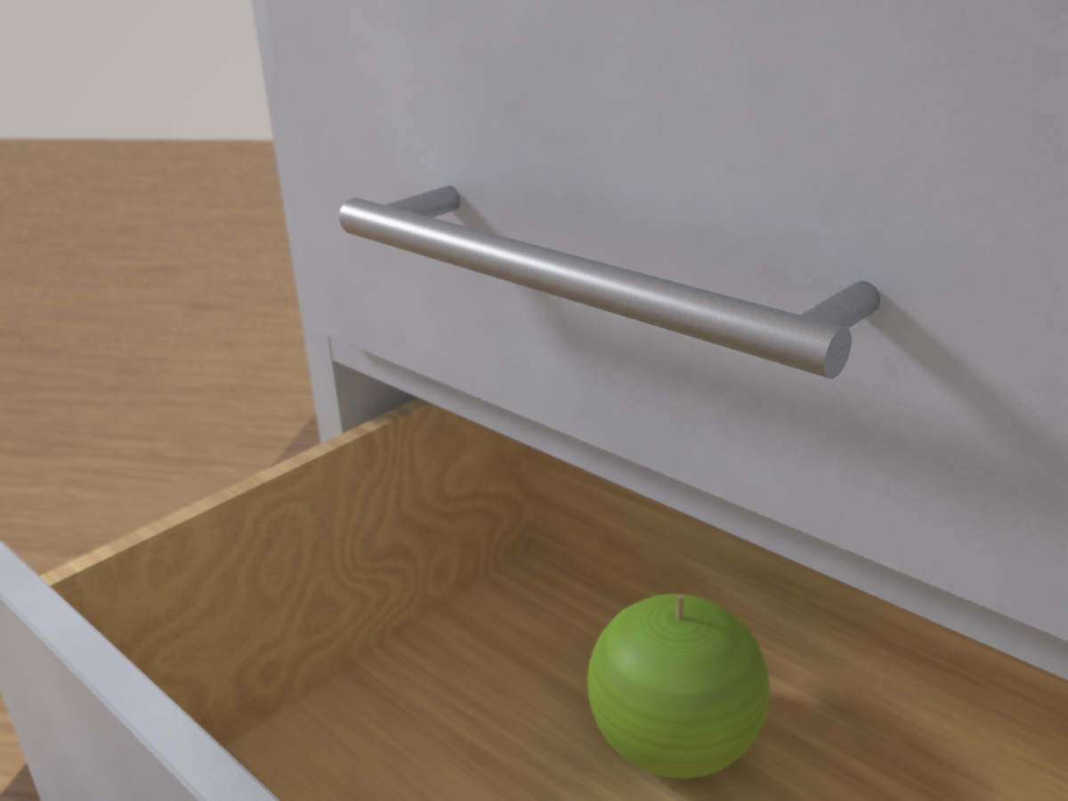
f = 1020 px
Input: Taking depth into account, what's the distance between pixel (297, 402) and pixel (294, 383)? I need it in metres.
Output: 0.12 m
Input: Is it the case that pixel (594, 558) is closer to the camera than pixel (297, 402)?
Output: Yes
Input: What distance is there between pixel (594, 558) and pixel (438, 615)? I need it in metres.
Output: 0.08 m
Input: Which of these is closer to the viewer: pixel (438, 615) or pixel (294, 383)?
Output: Pixel (438, 615)
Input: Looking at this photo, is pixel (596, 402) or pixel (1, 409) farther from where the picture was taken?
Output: Pixel (1, 409)
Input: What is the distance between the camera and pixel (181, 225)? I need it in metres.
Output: 4.02 m
